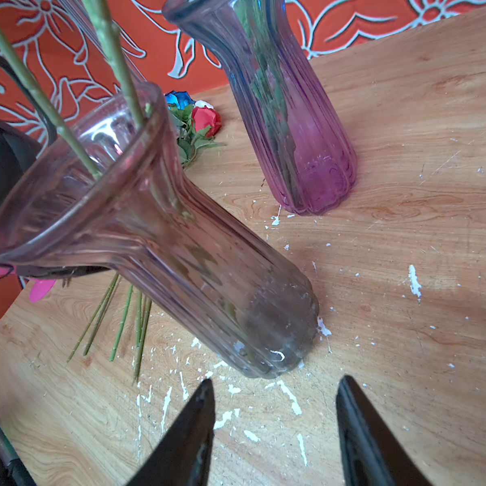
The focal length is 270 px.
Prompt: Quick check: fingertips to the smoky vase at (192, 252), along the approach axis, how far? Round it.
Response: 7 cm

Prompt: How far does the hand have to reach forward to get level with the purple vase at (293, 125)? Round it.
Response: 21 cm

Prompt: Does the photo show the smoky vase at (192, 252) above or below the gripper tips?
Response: Above

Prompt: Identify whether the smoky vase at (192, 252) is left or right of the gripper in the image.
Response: Left

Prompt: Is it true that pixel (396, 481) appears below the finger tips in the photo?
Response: Yes

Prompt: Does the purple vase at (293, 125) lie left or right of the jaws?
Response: Right

